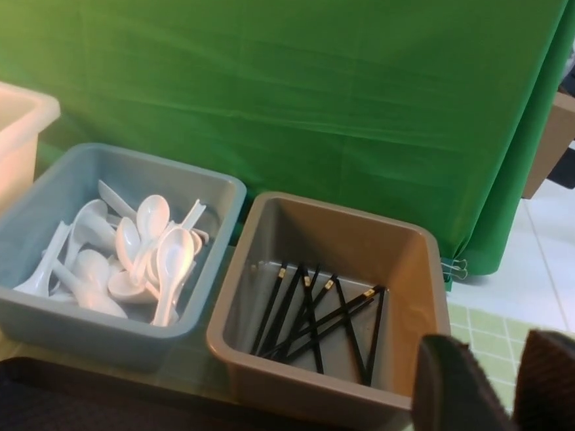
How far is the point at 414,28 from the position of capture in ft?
1.986

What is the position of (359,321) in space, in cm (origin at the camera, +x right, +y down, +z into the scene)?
(8.6, 12.8, 71.2)

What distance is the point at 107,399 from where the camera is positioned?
1.828 feet

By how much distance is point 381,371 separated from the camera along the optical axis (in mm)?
651

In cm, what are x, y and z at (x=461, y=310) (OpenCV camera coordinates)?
(22.3, 12.2, 76.7)

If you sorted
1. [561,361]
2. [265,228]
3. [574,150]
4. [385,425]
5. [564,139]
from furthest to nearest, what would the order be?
[574,150]
[564,139]
[265,228]
[385,425]
[561,361]

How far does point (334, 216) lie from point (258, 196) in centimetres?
9.7

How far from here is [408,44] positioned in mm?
615

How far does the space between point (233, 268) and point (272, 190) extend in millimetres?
180

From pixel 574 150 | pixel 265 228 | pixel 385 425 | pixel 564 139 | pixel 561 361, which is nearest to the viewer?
pixel 561 361

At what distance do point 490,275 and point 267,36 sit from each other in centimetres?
46.3

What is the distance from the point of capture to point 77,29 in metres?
0.667

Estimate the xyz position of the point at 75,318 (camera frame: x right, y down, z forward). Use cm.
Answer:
(-18.8, 9.2, 52.3)

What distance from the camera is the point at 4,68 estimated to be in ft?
2.330

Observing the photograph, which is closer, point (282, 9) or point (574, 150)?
point (282, 9)

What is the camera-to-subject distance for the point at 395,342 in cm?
68.7

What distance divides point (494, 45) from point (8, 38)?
21.12 inches

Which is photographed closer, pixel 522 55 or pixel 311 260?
pixel 522 55

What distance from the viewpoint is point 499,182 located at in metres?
0.712

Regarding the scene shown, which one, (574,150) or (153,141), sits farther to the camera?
(574,150)

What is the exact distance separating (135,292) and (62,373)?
104 millimetres

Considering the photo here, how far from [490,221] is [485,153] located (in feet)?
0.359

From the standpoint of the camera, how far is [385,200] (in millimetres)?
732
